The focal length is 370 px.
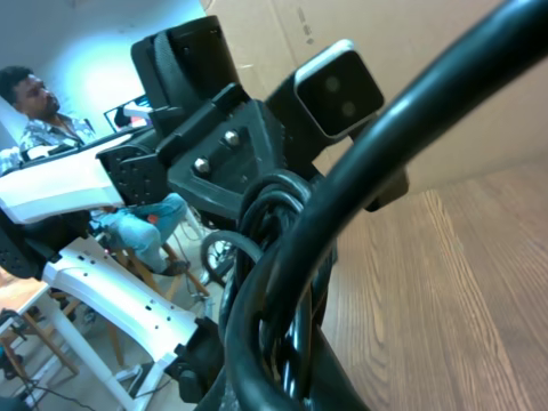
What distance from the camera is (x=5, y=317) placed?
112.4cm

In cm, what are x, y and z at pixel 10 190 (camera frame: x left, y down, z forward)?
(27.9, -1.6, 40.8)

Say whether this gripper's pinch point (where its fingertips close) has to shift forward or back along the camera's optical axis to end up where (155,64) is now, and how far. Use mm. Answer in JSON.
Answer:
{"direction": "forward", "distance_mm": 172}

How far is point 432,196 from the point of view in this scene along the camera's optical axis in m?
0.867

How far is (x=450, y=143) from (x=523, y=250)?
0.337 m

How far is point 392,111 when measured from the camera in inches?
2.09

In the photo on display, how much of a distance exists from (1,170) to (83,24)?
3.237 metres

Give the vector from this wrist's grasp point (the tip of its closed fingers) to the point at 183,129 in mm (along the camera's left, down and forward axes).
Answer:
(58, -78, 124)

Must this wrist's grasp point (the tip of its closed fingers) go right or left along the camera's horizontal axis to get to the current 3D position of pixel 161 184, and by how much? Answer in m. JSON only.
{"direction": "left", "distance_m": 0.096}

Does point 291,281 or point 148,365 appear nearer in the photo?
point 291,281

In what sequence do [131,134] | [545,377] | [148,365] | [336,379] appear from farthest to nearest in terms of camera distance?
[148,365]
[545,377]
[131,134]
[336,379]

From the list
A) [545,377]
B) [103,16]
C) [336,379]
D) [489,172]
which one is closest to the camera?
[336,379]

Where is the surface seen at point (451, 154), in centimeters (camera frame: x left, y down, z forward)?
(-43.1, -12.3, 87.0)

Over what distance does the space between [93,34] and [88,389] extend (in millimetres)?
2650

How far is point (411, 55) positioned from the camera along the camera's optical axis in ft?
2.529

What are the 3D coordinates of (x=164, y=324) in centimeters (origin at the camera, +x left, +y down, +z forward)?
(13.9, 15.3, 48.4)

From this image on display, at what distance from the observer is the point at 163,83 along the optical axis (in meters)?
0.272

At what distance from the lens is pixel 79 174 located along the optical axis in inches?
13.89

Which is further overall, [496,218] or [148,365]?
[148,365]

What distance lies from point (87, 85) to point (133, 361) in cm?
240.1

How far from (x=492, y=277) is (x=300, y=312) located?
62.3 centimetres

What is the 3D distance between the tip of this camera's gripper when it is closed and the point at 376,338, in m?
0.532

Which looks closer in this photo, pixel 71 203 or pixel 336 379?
pixel 336 379

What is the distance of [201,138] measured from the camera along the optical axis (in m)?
0.214

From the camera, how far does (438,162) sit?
0.884m

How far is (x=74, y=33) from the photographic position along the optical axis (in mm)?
3099

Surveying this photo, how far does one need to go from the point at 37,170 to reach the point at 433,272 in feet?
1.989
